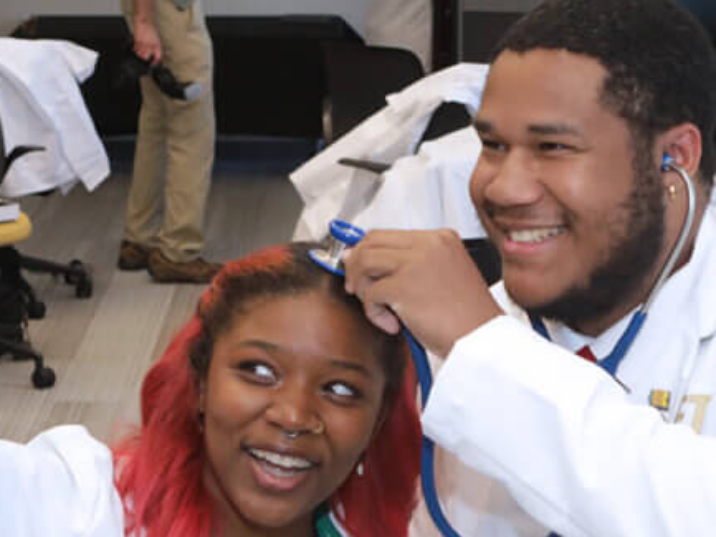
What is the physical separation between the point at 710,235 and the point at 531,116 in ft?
0.66

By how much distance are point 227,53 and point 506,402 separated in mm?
9211

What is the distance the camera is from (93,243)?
8.83 m

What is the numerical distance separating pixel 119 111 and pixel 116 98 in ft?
0.27

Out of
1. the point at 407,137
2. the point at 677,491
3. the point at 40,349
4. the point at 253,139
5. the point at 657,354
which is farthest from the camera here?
the point at 253,139

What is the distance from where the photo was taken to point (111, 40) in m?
10.5

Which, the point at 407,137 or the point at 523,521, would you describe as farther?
the point at 407,137

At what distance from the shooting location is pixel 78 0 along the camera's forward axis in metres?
11.3

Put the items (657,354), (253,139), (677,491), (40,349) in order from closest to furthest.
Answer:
(677,491)
(657,354)
(40,349)
(253,139)

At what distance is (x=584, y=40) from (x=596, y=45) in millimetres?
10

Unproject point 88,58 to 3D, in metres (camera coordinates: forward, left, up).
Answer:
(7.58, 1.07, 0.83)

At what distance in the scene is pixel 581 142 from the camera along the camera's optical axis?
1461 millimetres

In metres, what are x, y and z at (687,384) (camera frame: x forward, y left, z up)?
(1.52, -0.27, -0.09)

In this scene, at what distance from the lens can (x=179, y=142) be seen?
26.0 feet

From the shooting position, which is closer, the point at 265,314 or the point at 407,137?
the point at 265,314

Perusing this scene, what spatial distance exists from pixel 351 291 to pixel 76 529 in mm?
319

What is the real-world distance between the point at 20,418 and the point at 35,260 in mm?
1829

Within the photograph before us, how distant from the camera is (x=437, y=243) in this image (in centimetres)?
136

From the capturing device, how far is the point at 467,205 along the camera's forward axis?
14.1ft

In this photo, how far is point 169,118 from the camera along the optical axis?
26.2ft

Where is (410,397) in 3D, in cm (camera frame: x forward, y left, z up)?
(174, -5, -12)

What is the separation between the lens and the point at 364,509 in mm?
1693

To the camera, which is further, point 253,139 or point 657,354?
point 253,139
